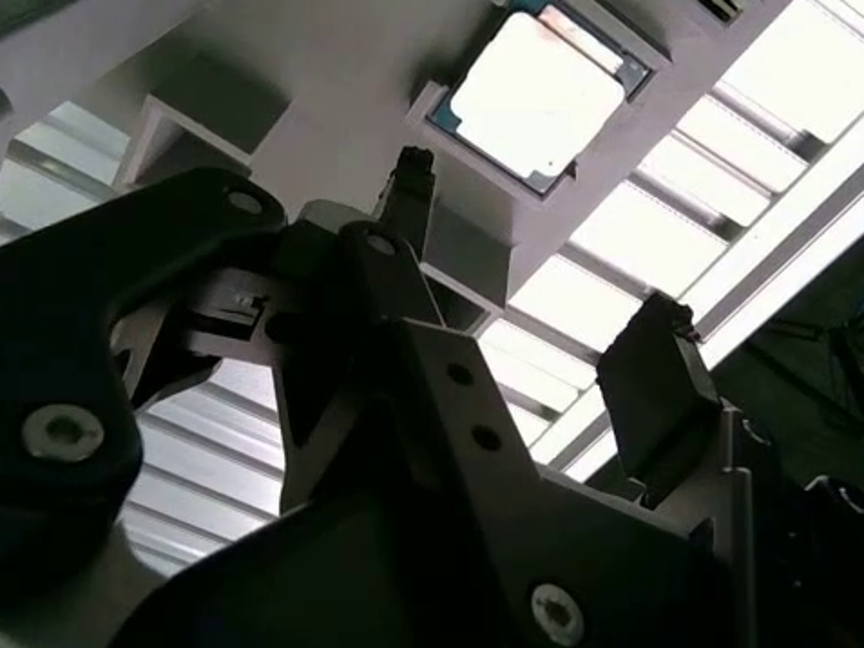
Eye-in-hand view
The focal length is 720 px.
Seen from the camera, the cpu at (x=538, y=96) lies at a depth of 22.0 centimetres.
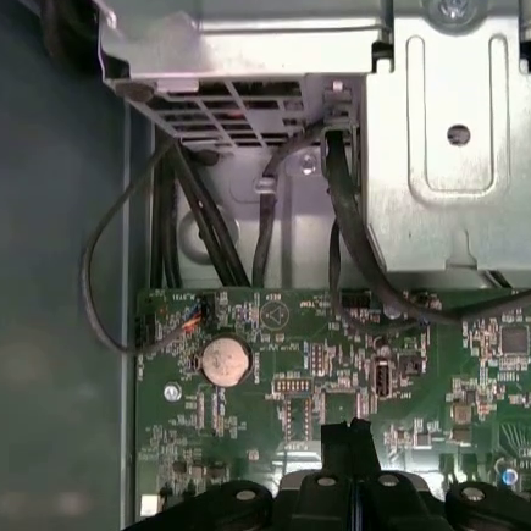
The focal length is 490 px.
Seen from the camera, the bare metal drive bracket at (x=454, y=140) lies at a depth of 12.9 centimetres.
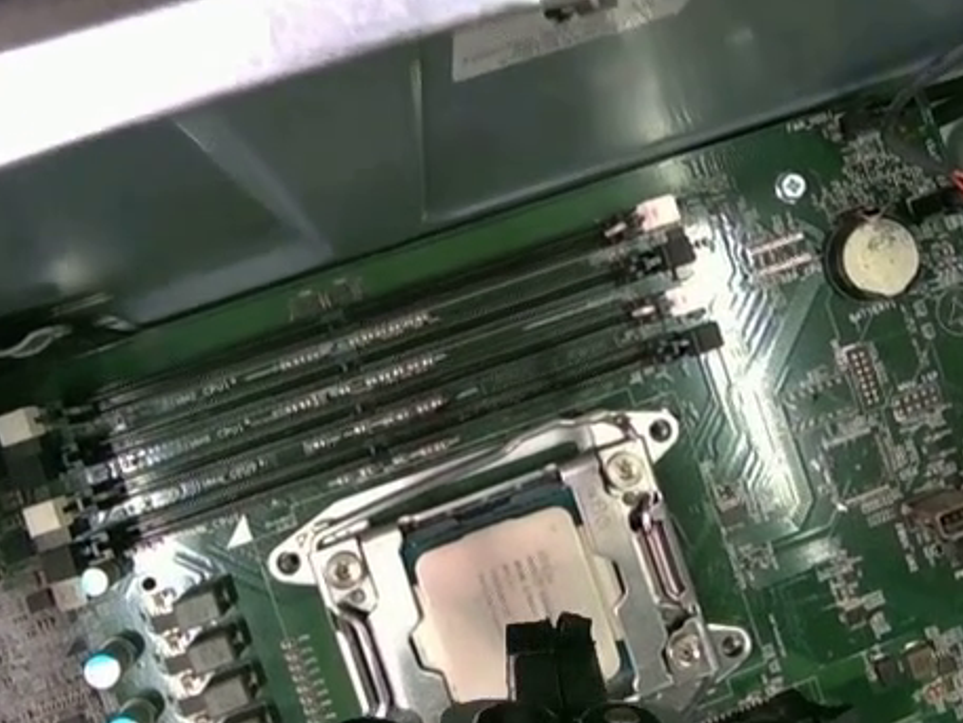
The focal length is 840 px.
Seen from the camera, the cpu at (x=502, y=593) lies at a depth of 19.3 centimetres.
